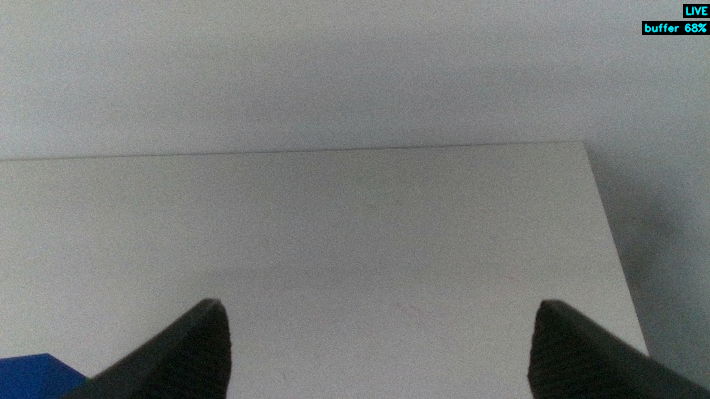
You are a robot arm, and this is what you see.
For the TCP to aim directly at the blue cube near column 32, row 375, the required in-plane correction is 242 millimeters to the left and 176 millimeters down.
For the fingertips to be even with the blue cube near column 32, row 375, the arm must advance 197 millimeters.
